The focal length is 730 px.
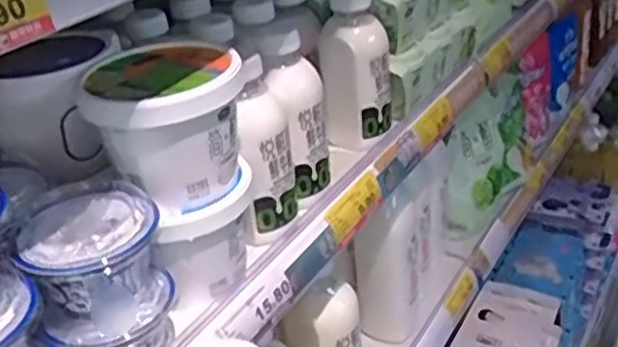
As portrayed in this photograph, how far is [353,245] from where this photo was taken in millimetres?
902

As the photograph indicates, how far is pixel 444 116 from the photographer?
2.800 feet

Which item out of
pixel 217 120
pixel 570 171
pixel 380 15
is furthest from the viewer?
pixel 570 171

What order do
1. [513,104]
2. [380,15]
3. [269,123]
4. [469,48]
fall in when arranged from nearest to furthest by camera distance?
[269,123] → [380,15] → [469,48] → [513,104]

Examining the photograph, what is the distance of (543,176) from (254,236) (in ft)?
2.878

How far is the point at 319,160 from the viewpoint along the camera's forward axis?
0.661 m

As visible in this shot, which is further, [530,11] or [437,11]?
[530,11]

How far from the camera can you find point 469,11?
90.2 cm

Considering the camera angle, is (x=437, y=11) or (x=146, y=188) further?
(x=437, y=11)

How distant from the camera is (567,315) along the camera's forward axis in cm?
140.1

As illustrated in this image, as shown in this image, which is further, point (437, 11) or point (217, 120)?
point (437, 11)

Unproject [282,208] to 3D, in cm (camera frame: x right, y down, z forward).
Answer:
(-2.2, 3.0, 62.4)

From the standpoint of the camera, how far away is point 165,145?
49.9 centimetres

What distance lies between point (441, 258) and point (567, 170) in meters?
0.812

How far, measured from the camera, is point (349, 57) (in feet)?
2.324

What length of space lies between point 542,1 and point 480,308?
48.7 cm

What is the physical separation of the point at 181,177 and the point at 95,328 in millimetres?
117

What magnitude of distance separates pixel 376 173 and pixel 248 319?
0.229 m

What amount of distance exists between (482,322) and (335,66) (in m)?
0.578

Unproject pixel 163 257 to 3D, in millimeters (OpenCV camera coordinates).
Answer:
(-103, 60, 523)

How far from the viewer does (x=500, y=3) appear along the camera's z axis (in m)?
1.010

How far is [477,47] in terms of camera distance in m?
0.938

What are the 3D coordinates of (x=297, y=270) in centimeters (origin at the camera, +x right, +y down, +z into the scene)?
(-1.0, 8.3, 62.6)
